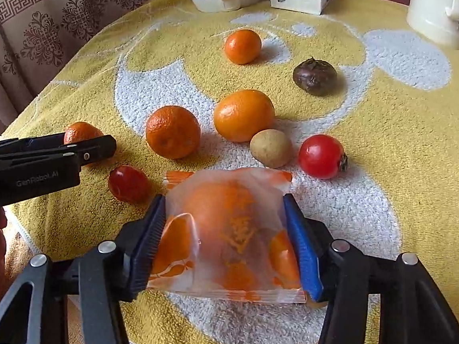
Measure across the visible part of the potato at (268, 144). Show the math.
Real size ~ 3.0 cm
Edges: (255, 134), (290, 162)
Size in pixels = sqrt((290 - 255)**2 + (162 - 134)**2) = 45 px
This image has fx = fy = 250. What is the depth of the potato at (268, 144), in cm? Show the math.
Depth = focal length * real size / size in pixels = 250 * 3.0 / 45 = 16.7 cm
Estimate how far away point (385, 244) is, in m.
0.112
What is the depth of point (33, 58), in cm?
42.8
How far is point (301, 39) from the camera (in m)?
0.271
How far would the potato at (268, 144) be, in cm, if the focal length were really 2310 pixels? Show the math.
Depth = focal length * real size / size in pixels = 2310 * 3.0 / 45 = 154.0 cm
